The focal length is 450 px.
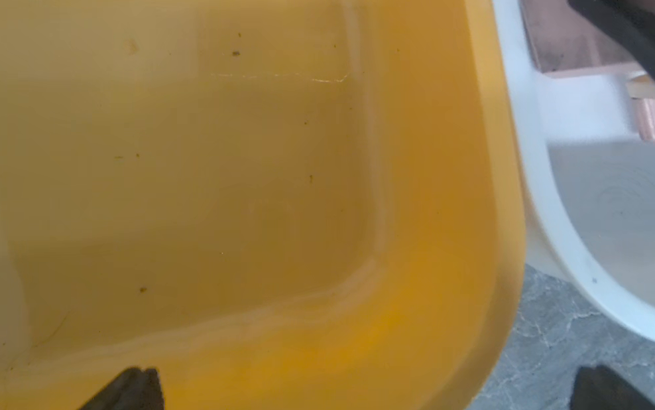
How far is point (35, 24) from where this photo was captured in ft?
0.543

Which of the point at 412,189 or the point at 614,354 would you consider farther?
the point at 614,354

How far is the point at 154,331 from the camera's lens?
16.9 centimetres

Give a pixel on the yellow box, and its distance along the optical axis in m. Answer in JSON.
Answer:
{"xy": [77, 77], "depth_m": 0.167}

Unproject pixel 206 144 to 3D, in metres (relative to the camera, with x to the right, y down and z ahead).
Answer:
(-0.045, -0.022, 0.171)

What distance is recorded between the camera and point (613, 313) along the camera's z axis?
11.2 centimetres

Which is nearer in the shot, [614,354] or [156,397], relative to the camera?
[156,397]

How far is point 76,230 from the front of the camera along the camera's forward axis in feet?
0.545

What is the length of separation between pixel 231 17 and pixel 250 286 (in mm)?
98

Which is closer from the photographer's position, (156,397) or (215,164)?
(156,397)

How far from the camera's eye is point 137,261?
16.8 centimetres

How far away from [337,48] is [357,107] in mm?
24

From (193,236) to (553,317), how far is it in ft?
0.484

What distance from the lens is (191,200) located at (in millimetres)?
170

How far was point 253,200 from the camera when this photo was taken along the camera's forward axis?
0.566 ft

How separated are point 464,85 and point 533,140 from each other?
0.023 metres

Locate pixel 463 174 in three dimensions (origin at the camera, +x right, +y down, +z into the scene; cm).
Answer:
(3.9, -0.8, 12.4)

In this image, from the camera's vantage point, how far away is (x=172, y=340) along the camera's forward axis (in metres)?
0.169
